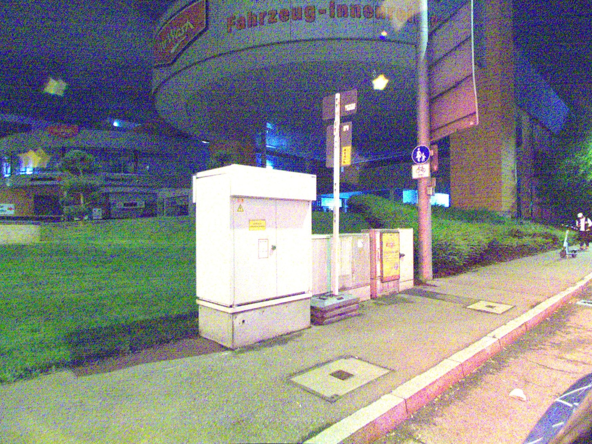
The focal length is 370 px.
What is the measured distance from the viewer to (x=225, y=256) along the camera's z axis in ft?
12.9

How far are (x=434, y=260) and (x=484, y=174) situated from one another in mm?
19029

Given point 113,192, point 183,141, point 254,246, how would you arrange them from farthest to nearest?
point 113,192 > point 183,141 > point 254,246

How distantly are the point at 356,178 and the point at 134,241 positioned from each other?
43303mm

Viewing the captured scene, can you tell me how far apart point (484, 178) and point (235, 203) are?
25.4 m

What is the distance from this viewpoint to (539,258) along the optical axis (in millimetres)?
13675

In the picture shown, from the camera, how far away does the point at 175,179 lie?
51.0 meters

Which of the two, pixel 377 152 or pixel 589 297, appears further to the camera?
pixel 377 152

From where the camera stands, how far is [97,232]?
32.9ft

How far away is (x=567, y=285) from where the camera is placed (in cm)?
816

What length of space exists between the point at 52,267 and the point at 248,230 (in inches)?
141

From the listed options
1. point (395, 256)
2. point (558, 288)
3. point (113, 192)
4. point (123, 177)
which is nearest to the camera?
point (395, 256)

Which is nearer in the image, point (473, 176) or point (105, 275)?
point (105, 275)

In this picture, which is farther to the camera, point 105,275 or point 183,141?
point 183,141

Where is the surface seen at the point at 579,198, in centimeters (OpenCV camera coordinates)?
(2144, -173, 2931)

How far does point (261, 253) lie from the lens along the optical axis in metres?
4.15

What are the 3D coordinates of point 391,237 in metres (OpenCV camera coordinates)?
(1.76, 0.28, 6.94)

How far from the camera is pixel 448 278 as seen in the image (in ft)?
28.3

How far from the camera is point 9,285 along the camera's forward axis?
4.65 metres

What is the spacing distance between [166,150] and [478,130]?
129ft

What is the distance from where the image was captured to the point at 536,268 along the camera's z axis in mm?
10513

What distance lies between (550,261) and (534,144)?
28307mm

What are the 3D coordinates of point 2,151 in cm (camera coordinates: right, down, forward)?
(-4099, -953, 4868)
